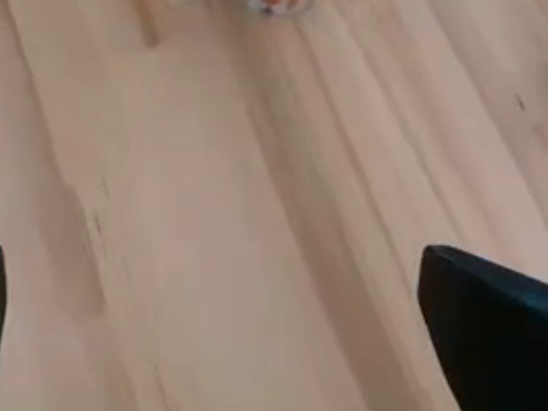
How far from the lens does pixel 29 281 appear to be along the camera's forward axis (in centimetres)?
33.7

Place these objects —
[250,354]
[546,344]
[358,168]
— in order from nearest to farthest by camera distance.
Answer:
[546,344]
[250,354]
[358,168]

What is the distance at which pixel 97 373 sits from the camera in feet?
1.101

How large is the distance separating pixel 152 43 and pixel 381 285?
0.626 ft

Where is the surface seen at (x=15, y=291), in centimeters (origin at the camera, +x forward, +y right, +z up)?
(33.4, -13.5, -4.5)

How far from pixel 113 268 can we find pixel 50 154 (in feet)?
0.240

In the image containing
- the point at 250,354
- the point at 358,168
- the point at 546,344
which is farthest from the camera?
the point at 358,168

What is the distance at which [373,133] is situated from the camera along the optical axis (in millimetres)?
406

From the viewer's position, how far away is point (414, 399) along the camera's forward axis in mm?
374

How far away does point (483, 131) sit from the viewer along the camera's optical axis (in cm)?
42.5

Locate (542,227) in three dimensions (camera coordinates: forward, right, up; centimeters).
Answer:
(41.9, 15.3, -1.2)

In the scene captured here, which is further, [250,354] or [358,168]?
[358,168]

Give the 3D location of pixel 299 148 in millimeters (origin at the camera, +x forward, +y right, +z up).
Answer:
(392, 13, 34)

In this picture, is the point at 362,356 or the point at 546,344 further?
the point at 362,356

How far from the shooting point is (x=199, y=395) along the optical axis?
0.346 m

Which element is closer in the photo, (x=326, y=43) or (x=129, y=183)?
(x=129, y=183)

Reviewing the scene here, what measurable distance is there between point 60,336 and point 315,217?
154 mm

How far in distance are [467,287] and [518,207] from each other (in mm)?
337

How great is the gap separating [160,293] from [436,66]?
0.728ft

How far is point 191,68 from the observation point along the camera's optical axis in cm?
38.8

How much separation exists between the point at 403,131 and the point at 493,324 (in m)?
0.325

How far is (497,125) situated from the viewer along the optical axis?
1.406 feet

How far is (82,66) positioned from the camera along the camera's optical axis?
0.372 meters
